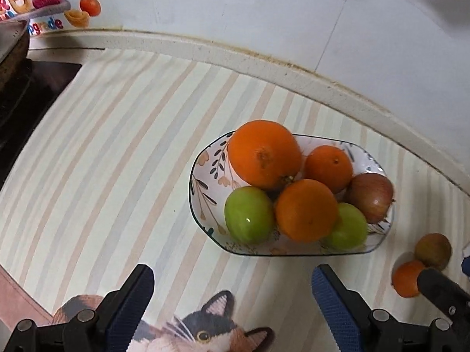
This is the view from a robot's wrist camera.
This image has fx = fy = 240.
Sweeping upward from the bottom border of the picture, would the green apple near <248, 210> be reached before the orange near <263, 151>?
Yes
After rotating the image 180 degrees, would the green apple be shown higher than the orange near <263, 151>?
Yes
